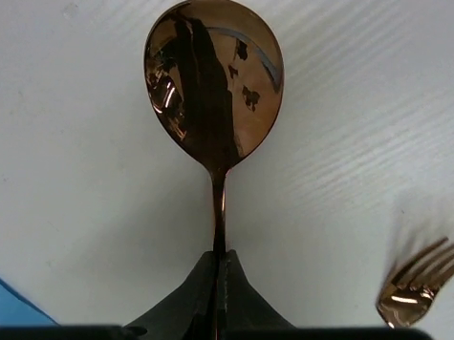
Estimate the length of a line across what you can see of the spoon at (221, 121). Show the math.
Real size ≈ 3.5 cm
Endpoints: (175, 141), (281, 96)
Size in pixels = √((281 − 175)² + (141 − 96)²) = 115 px
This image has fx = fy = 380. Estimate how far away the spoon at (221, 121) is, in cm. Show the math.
Distance = focal length × real size ÷ size in pixels = 380 × 3.5 ÷ 115 = 11.6 cm
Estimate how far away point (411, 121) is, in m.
0.135
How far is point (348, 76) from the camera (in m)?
0.128
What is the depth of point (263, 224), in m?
0.154
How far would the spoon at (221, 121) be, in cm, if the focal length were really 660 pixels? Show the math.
Distance = focal length × real size ÷ size in pixels = 660 × 3.5 ÷ 115 = 20.1 cm
